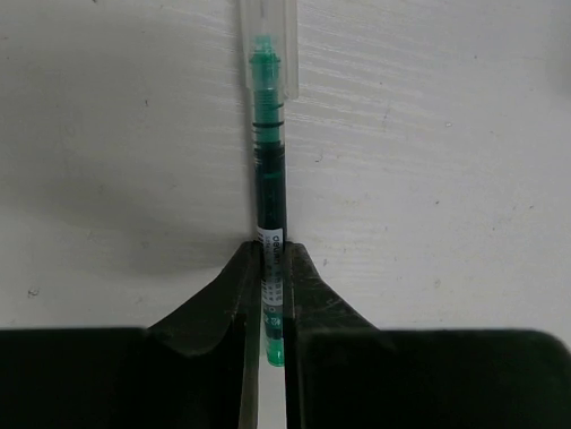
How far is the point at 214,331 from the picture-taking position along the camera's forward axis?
0.076 metres

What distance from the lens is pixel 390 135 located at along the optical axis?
139mm

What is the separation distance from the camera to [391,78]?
0.429 feet

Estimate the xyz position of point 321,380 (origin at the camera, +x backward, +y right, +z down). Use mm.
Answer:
(-33, 3, 12)

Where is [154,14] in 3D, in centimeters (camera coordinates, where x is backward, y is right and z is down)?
(-11.1, -3.3, -5.1)

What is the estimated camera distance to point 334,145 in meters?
0.137

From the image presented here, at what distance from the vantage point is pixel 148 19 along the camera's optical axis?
4.37 inches

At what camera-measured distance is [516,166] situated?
0.506ft

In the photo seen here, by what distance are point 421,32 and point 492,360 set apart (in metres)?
0.116

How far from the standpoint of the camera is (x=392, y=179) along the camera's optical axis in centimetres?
14.6

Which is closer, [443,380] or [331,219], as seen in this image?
[443,380]

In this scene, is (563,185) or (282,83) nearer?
(282,83)

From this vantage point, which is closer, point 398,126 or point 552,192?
point 398,126

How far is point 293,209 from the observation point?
0.143 meters

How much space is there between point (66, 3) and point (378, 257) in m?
0.121

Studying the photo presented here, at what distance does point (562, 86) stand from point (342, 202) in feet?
0.273

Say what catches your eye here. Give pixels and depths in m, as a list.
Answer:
- white table [470,151]: 0.147 m

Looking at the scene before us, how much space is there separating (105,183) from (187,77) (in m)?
0.039
